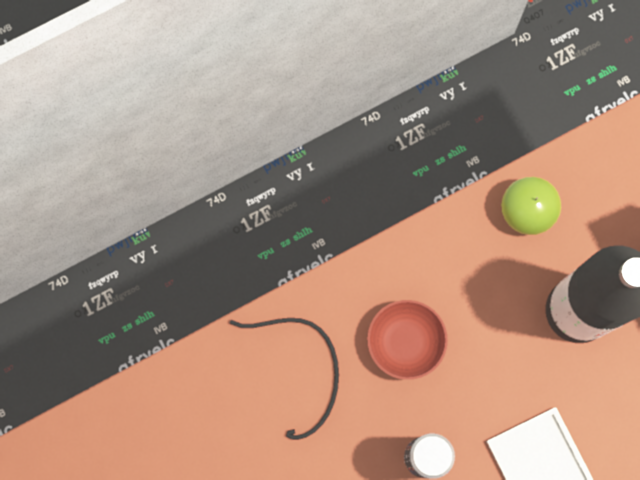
Tell me by how much pixel <397, 247> is farther from the camera than the bottle located at <596, 296>. Use a full sentence.

The difference in camera distance, pixel <397, 247> minus the bottle located at <596, 296>, is 0.27 m.

What's the distance to pixel <600, 238> from the camera position? Use a full sentence.

The distance between the lens and pixel <600, 238> is 1.62 m.

If you measured straight from the can located at <429, 456> to the bowl located at <407, 339> with a ruler, what would you get? Use a full sentence.

The bowl located at <407, 339> lies at a distance from the can located at <429, 456> of about 0.20 m.

